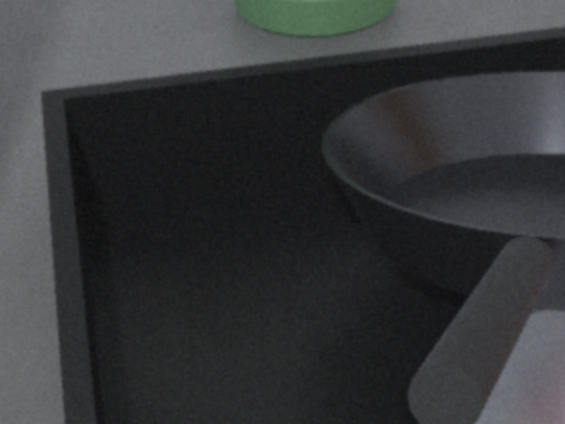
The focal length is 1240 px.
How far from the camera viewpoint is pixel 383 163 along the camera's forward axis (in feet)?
2.189

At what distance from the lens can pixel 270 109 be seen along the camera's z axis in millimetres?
726

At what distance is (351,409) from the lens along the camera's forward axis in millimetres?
587

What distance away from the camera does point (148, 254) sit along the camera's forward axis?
0.694m

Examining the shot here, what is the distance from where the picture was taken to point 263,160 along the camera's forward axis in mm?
745

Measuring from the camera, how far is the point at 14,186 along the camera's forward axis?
76.3cm

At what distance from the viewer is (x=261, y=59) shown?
2.909ft

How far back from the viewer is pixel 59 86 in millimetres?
864

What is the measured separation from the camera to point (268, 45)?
0.903m
